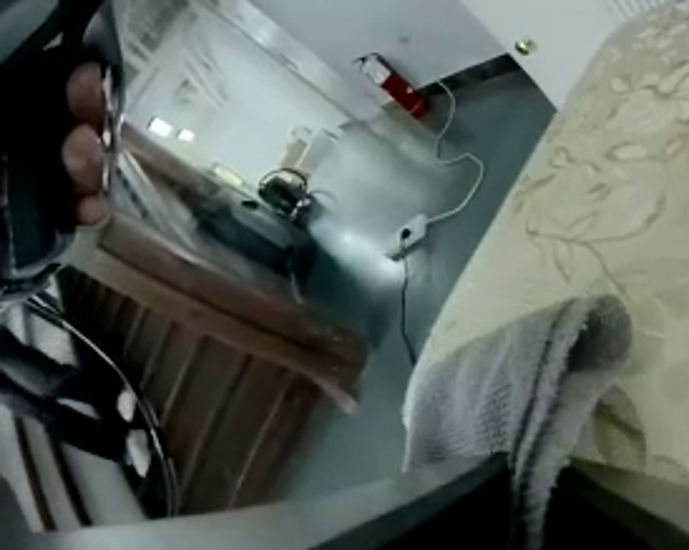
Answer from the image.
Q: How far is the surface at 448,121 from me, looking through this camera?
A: 169 cm, roughly.
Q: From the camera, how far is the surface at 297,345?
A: It's 116 cm away.
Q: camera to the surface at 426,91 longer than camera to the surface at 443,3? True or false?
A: true
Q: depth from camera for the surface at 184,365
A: Roughly 154 cm from the viewpoint.
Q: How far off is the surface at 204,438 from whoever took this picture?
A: That's 149 cm.
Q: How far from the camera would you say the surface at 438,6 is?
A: Close to 133 cm.
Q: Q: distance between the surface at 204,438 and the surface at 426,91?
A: Approximately 199 cm.
